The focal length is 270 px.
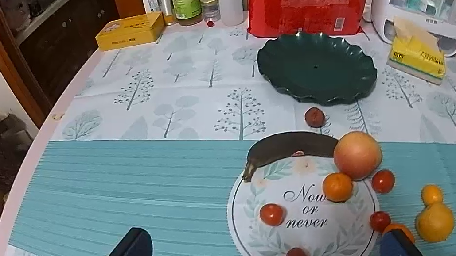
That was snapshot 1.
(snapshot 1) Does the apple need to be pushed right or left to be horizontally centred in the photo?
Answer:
Left
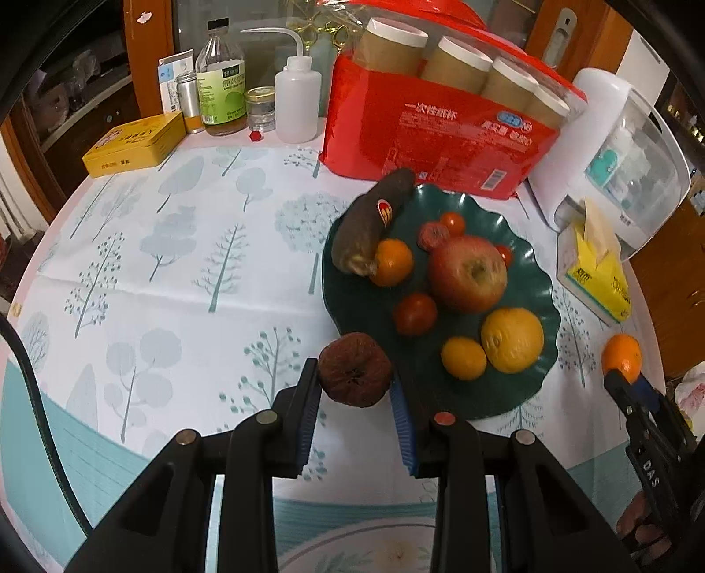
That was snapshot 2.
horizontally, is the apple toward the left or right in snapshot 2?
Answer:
Right
